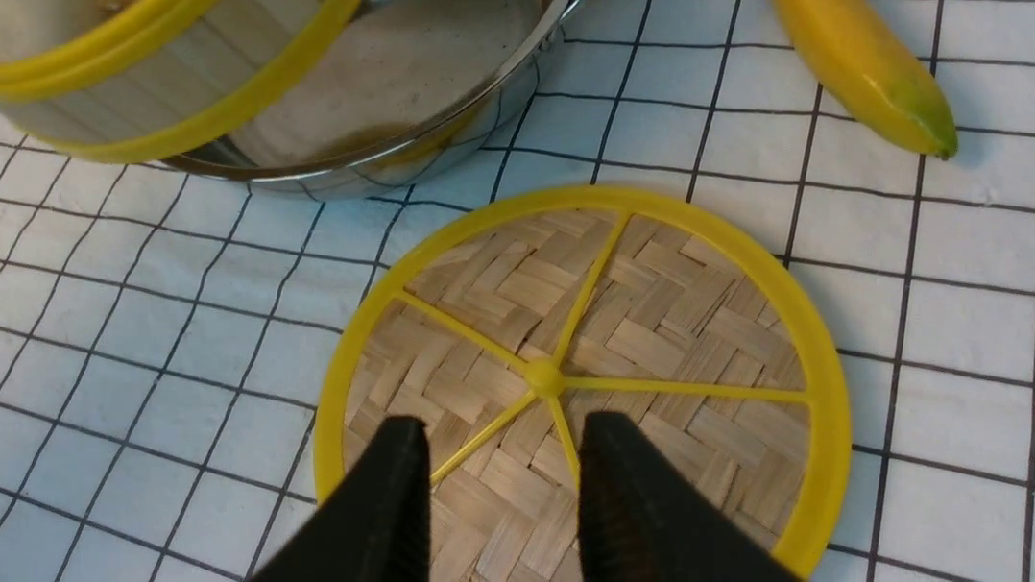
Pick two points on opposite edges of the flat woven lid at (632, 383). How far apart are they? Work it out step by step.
Real span: about 21.9 cm
Edge pixels: (324, 383), (845, 383)
Span in pixels = 845 - 324 = 521 px
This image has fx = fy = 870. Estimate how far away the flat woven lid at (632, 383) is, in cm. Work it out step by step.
Distance from the camera = focal length * real span / span in pixels = 870 * 21.9 / 521 = 36.6 cm
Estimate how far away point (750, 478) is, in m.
0.322
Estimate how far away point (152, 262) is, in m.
0.493
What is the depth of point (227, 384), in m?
0.440
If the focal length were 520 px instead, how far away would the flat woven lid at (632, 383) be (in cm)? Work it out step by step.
Distance from the camera = focal length * real span / span in pixels = 520 * 21.9 / 521 = 21.9 cm
